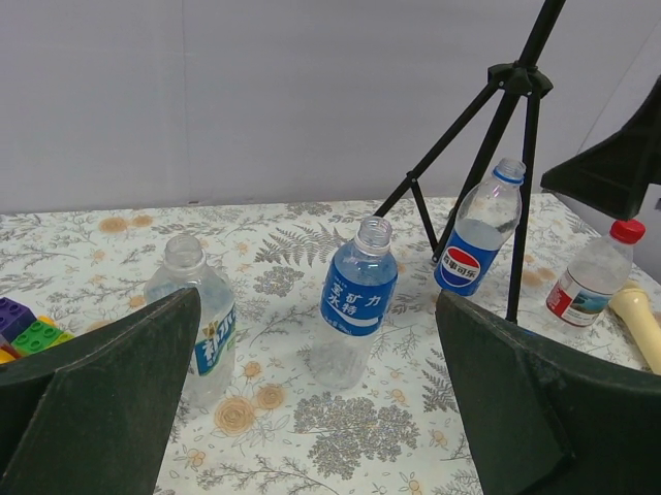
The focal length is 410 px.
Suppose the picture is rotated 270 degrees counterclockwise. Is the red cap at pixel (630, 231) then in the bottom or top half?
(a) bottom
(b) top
a
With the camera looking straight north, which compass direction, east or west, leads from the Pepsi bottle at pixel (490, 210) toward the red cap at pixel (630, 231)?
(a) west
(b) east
b
